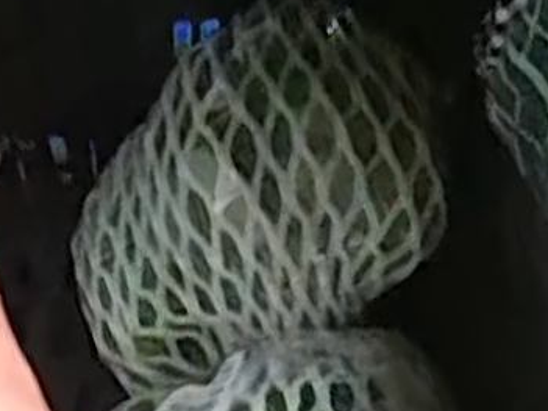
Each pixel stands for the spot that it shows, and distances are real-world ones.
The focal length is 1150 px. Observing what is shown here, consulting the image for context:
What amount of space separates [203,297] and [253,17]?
0.095 meters

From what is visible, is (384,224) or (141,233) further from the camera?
(141,233)

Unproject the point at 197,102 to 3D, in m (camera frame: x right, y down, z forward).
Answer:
(-0.025, -0.034, 0.377)

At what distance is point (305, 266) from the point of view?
1.193ft

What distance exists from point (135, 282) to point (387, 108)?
11.3cm

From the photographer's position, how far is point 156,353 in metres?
0.418

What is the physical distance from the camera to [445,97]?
38.6 centimetres

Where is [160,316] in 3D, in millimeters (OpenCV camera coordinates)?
(-40, 39, 404)

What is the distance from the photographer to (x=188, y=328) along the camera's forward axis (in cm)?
40.7

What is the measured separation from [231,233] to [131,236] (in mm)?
50

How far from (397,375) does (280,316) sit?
0.149 ft

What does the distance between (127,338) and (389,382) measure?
0.359ft

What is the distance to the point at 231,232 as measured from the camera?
0.367 meters

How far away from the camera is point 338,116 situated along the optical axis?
0.352 meters

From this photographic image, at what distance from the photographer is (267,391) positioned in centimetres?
35.0

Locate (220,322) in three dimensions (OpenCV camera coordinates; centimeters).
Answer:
(-1.8, 4.0, 39.1)

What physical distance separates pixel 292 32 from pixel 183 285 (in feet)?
0.305

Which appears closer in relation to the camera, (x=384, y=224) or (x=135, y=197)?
(x=384, y=224)

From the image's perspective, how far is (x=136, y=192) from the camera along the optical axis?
400mm

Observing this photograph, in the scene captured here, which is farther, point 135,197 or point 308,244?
point 135,197

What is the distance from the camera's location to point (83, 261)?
16.75 inches
